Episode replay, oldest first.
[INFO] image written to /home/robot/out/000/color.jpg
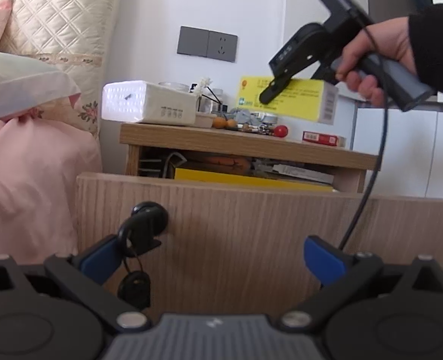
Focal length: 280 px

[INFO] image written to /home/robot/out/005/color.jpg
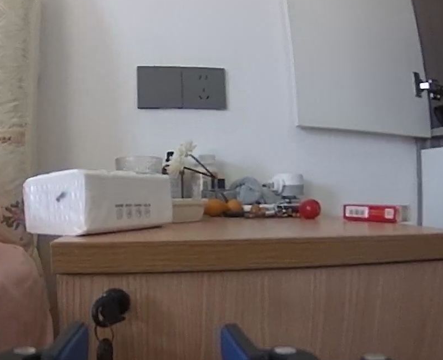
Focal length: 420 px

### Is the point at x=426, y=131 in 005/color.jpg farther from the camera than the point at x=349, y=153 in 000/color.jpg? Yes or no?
Yes.

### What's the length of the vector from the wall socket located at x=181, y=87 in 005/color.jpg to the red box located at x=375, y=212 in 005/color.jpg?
Roughly 44.2 cm.

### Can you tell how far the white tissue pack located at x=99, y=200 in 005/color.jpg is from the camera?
Roughly 35.1 cm.

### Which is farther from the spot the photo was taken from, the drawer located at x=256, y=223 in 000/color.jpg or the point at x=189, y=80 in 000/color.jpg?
The point at x=189, y=80 in 000/color.jpg.

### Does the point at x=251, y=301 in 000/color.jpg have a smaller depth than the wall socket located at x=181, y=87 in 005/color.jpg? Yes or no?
Yes.

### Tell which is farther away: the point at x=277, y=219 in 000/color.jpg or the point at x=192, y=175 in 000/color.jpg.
The point at x=192, y=175 in 000/color.jpg.

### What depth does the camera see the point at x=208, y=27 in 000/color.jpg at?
Roughly 73.3 cm.

